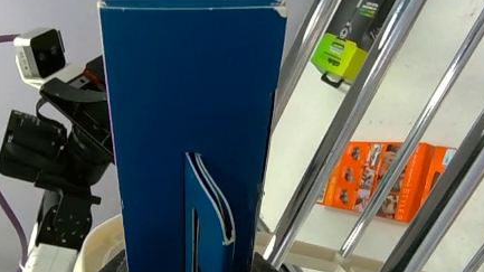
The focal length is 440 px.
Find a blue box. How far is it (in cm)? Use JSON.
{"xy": [192, 15], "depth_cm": 7.6}
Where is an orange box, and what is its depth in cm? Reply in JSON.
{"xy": [367, 160], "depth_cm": 59.2}
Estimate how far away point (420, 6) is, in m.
0.158
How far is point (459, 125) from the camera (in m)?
0.513
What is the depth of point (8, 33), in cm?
69.2
